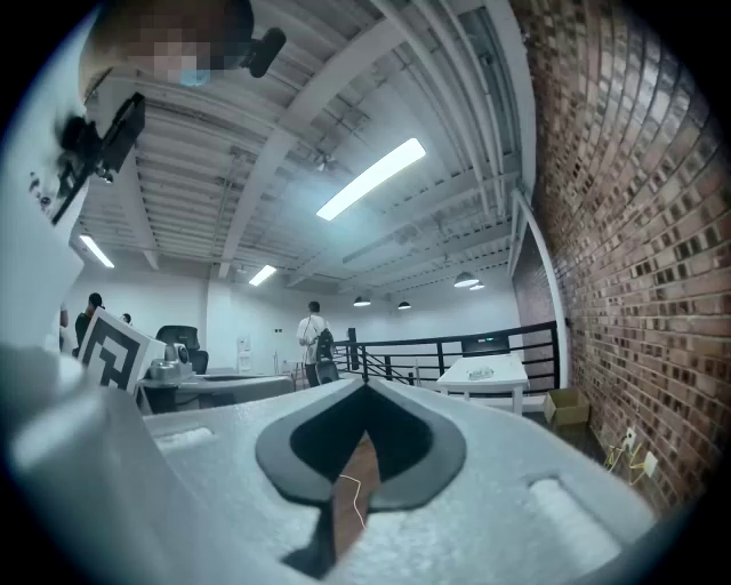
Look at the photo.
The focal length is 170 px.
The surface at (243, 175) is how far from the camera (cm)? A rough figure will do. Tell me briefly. Looking through the camera, the surface at (243, 175) is about 154 centimetres away.
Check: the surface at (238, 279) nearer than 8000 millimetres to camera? Yes
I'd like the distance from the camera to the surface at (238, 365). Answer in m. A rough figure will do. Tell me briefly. The surface at (238, 365) is at a depth of 3.50 metres.
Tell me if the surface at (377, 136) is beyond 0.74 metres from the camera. Yes
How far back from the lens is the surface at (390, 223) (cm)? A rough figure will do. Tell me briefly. Looking through the camera, the surface at (390, 223) is about 258 centimetres away.
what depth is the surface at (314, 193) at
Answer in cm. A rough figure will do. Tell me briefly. From the lens, the surface at (314, 193) is about 212 centimetres away.
